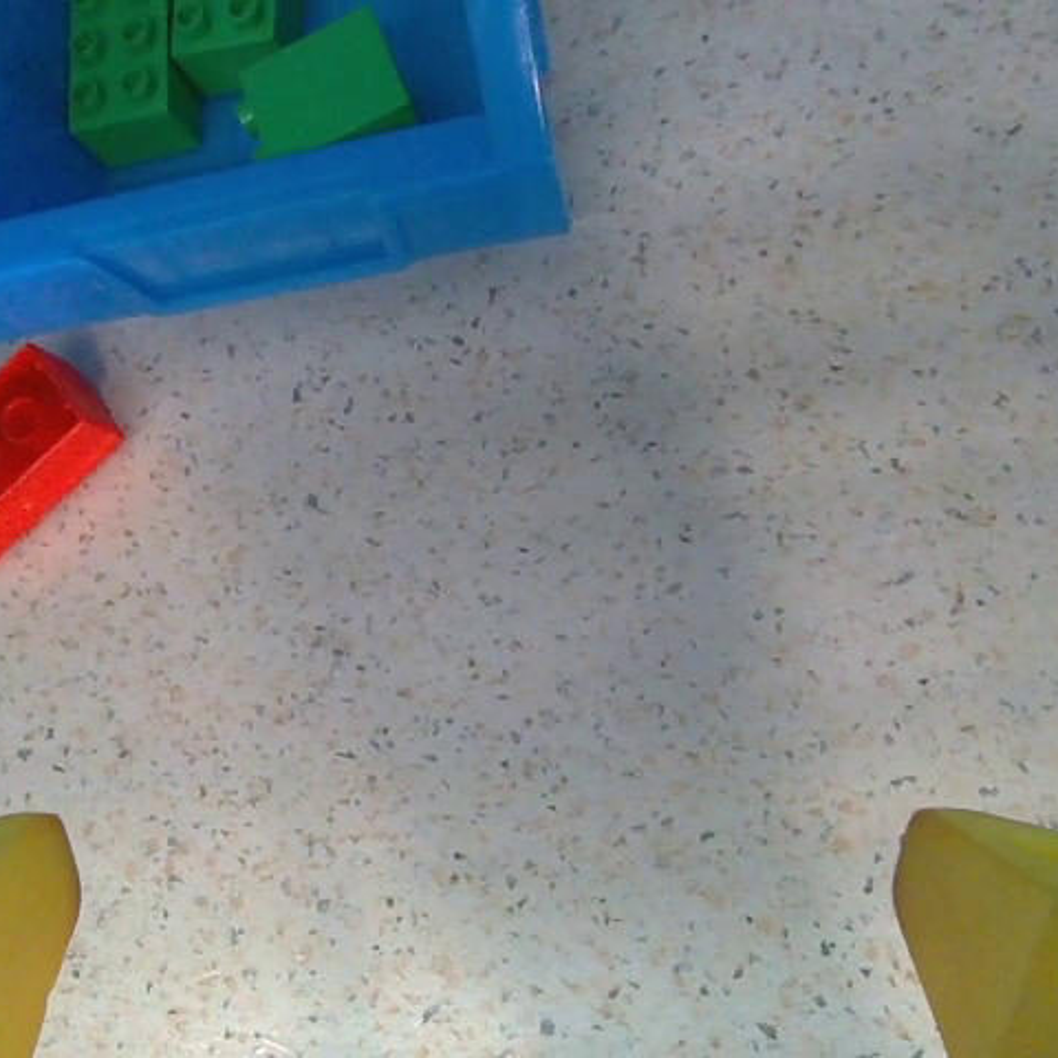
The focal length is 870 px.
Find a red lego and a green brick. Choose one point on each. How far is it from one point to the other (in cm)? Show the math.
Red lego: at (34, 430), depth ≈ 23.3 cm
Green brick: at (331, 87), depth ≈ 21.4 cm
Difference in the image plane ≈ 11.9 cm
Depth difference = 23.3 - 21.4 = 1.9 cm
Total distance = √(difference in the image plane² + depth difference²) = √(11.9² + 1.9²) = 12.1 cm
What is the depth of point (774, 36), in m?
0.229
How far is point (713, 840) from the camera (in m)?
0.202
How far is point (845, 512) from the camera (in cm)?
20.7
